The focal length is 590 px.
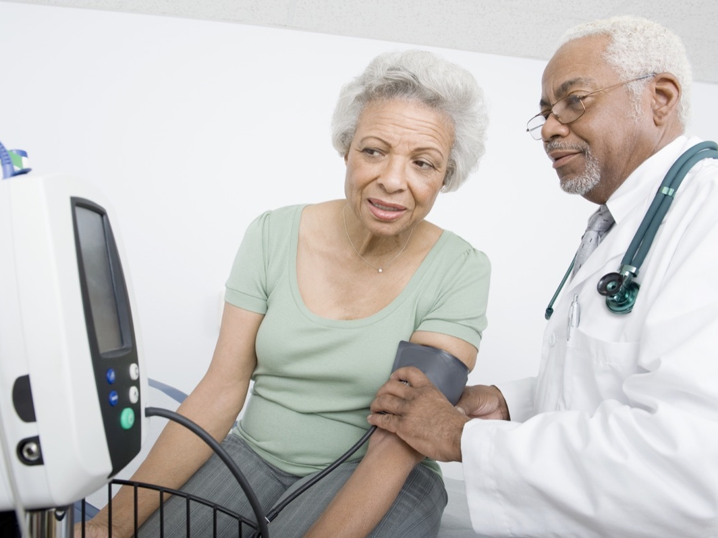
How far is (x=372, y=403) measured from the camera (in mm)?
1150

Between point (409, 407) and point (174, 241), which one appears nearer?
point (409, 407)

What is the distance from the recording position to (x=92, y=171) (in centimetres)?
257

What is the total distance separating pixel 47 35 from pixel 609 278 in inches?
102

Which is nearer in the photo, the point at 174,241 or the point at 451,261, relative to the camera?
the point at 451,261

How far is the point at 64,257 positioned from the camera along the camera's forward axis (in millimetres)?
519

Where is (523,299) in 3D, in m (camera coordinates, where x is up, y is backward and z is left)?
(-0.15, -2.85, -0.79)

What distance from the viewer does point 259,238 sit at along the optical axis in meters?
1.35

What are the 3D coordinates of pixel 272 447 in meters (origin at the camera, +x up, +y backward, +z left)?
(-0.38, -1.25, 0.19)

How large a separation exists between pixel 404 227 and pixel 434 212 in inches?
61.1

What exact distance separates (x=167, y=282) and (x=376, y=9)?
1482mm

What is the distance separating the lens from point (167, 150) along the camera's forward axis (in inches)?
103

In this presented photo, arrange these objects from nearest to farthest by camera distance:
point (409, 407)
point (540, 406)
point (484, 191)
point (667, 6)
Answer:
1. point (409, 407)
2. point (540, 406)
3. point (667, 6)
4. point (484, 191)

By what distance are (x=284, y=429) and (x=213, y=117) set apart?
1.82 m

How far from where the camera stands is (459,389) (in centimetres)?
117

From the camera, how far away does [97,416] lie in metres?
0.55

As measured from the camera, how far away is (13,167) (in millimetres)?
551

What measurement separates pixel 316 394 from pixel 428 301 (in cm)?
31

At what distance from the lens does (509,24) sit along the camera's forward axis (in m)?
2.58

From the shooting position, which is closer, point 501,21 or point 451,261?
point 451,261

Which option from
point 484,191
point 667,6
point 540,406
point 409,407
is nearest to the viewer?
point 409,407

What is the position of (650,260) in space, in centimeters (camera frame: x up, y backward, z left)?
(1, -101, -50)

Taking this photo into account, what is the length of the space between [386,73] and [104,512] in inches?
39.3
